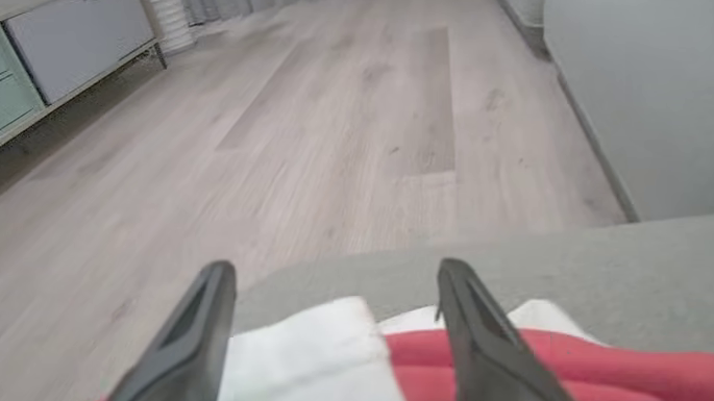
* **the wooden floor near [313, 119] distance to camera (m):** 1.61
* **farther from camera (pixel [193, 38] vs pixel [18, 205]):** pixel [193, 38]
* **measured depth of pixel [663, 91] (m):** 0.63
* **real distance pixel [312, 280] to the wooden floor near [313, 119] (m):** 1.30
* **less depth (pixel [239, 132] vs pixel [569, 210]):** pixel [569, 210]
